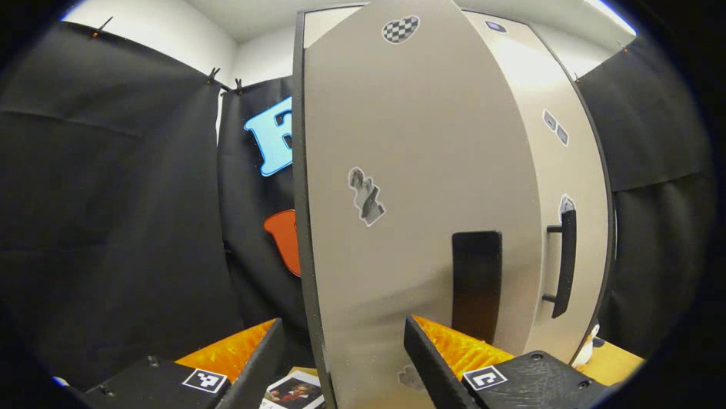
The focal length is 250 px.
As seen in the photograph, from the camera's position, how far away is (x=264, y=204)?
2.980 ft

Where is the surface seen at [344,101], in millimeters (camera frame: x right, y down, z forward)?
(-20, -136, 265)

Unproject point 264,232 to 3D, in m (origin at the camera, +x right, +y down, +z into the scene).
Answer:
(-0.382, 0.123, 0.905)

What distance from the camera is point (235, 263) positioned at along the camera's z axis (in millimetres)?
892

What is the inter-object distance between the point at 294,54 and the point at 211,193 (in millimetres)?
713

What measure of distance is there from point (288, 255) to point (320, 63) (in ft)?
2.60

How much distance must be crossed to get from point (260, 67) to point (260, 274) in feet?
4.63

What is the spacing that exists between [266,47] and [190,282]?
166.0cm

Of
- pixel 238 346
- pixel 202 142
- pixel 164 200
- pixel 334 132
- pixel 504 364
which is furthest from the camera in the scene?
pixel 202 142

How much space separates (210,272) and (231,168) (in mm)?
470

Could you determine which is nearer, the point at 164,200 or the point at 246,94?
the point at 164,200

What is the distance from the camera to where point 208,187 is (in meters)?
0.80

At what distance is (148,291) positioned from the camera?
47.4 cm

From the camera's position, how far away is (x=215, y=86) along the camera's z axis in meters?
0.81

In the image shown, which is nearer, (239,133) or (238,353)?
(238,353)

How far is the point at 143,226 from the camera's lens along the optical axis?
0.50m

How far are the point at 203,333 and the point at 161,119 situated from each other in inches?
33.33

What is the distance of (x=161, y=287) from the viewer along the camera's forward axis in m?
0.53

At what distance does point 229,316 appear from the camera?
31.28 inches

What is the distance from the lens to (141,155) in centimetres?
49.9

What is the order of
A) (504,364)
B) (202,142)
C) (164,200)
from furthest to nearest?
(202,142) > (164,200) > (504,364)

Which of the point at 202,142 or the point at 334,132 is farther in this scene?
the point at 202,142

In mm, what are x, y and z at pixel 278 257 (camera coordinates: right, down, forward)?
(-329, 233, 907)
